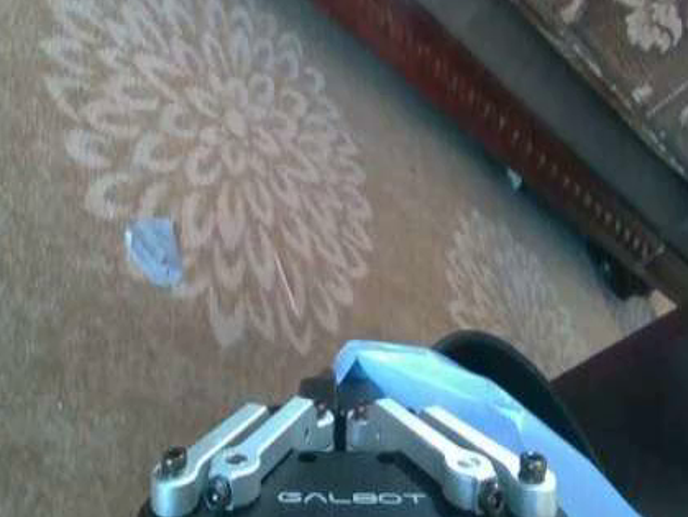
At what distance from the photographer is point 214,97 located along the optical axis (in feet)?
2.062

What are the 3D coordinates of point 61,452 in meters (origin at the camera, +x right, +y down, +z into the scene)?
(-0.204, 0.105, 0.379)

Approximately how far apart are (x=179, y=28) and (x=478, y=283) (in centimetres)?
55.3

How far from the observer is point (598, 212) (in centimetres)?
109.4

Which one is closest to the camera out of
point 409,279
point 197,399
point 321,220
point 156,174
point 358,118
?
point 197,399

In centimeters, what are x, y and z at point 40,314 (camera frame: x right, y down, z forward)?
(-23.7, 3.3, 40.3)

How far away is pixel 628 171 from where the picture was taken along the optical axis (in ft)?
3.386

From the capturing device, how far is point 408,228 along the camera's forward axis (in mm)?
815

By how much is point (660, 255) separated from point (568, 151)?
1.303ft

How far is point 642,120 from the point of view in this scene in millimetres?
816

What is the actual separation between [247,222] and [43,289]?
0.227m

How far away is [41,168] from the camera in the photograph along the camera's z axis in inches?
17.56

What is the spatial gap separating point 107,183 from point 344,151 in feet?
1.208

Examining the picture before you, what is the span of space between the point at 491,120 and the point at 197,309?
1.919ft

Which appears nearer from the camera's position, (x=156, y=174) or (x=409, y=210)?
(x=156, y=174)

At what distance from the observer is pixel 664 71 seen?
0.768 meters

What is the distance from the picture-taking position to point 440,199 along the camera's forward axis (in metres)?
0.918

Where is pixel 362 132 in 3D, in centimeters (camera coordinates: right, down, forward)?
(2.7, -14.8, 83.0)

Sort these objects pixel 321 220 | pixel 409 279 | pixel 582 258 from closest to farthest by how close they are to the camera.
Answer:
1. pixel 321 220
2. pixel 409 279
3. pixel 582 258

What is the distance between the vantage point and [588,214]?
1086 mm

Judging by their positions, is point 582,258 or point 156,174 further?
point 582,258

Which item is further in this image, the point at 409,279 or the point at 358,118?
the point at 358,118

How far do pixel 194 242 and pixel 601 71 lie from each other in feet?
1.881
